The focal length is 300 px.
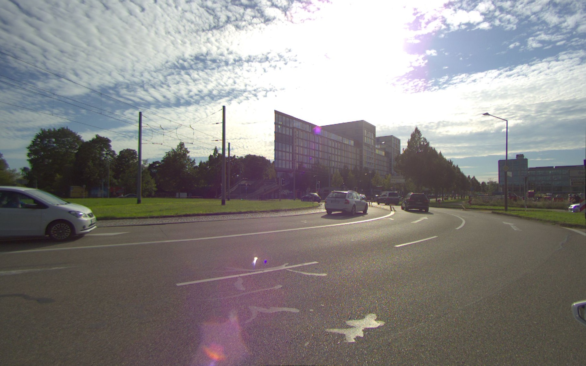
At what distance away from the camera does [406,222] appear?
13.9 metres

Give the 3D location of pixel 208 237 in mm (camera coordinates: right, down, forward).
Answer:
(-2516, 1463, 8757)

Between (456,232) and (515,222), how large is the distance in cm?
620

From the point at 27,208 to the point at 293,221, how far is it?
882 cm

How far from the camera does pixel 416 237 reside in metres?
9.48

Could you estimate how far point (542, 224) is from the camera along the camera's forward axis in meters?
14.5

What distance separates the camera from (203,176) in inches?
2749

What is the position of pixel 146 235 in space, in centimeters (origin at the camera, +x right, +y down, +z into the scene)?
(-450, 146, 906)

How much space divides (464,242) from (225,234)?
7198 mm

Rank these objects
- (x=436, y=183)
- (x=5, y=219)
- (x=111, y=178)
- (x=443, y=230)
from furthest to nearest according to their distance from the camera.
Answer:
(x=111, y=178) → (x=436, y=183) → (x=443, y=230) → (x=5, y=219)

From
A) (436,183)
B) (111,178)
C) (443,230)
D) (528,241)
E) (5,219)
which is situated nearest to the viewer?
(5,219)

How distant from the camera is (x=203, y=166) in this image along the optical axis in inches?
2790

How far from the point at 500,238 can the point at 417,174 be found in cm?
5667

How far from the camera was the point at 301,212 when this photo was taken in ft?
59.4

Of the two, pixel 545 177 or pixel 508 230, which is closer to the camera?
pixel 508 230

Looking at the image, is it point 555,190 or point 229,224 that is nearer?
point 229,224

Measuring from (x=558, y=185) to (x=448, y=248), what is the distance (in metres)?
16.3

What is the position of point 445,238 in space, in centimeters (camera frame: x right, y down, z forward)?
(470, 158, 938)

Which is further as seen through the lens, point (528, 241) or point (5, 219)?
point (528, 241)

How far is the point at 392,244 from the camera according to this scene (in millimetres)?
8193

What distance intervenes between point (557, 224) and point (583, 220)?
6.33 ft

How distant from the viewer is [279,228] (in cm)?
1082

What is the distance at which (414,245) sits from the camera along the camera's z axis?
8.09 meters
